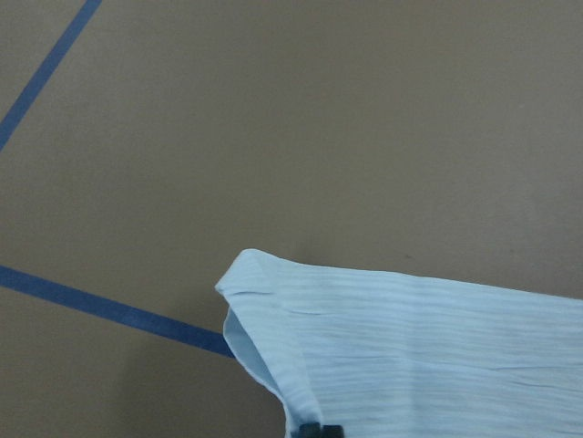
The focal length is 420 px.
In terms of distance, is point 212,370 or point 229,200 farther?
point 229,200

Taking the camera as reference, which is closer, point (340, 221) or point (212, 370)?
point (212, 370)

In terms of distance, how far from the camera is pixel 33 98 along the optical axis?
0.269 metres

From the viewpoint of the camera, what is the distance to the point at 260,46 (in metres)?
0.307

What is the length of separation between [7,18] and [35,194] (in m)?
0.143

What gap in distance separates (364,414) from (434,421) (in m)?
0.035

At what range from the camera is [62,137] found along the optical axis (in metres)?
0.261

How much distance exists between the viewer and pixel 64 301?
223mm

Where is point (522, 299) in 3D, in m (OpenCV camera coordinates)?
(0.135, 0.046, 0.248)

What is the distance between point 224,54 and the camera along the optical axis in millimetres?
300

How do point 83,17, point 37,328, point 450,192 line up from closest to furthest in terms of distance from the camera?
1. point 37,328
2. point 450,192
3. point 83,17

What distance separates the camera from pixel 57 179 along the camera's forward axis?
24.9 centimetres

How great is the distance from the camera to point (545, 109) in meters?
0.313

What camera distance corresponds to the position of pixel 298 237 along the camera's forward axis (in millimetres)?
251

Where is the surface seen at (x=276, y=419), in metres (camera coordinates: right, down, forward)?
(-0.008, 0.098, 0.211)

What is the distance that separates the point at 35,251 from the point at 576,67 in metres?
0.404

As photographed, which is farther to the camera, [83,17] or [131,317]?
[83,17]

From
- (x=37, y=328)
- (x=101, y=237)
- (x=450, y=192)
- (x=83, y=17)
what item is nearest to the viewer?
(x=37, y=328)

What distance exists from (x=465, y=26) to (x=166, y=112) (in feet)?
0.802

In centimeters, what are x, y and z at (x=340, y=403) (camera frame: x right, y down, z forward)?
(2.4, 9.1, 21.3)

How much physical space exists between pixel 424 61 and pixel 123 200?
0.236 meters

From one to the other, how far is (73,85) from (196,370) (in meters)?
0.199

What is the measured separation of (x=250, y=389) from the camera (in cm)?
21.6
